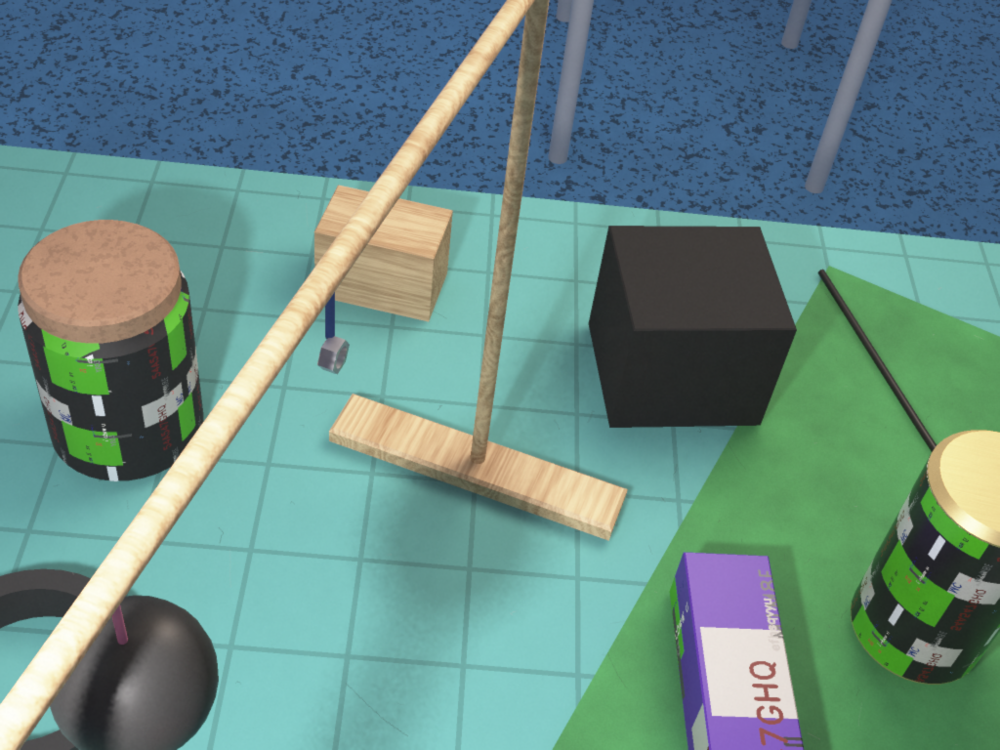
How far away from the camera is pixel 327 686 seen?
0.591 m

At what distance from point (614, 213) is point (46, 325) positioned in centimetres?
39.7

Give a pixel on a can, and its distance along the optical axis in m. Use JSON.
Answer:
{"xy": [937, 567], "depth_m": 0.560}

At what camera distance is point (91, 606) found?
26.6 centimetres

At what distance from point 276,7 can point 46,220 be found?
53.56 inches

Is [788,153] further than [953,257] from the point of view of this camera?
Yes

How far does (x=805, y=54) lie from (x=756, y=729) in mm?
1742

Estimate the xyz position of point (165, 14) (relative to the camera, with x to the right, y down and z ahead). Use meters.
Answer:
(-0.529, -0.571, 2.006)

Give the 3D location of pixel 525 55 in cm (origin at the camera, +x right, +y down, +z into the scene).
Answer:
(1.0, -12.3, 48.8)

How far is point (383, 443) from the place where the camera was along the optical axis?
67.6 cm

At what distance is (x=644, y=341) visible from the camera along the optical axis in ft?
2.169

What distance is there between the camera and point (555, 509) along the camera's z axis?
2.162 ft

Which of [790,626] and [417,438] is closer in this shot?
[790,626]

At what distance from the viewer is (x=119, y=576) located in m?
0.272

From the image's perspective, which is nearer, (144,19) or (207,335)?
(207,335)

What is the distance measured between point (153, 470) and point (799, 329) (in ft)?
1.288

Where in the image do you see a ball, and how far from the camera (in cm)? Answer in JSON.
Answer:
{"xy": [141, 682], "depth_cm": 28.8}

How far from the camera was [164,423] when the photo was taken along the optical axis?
2.081 feet

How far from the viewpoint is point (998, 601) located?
1.841 ft
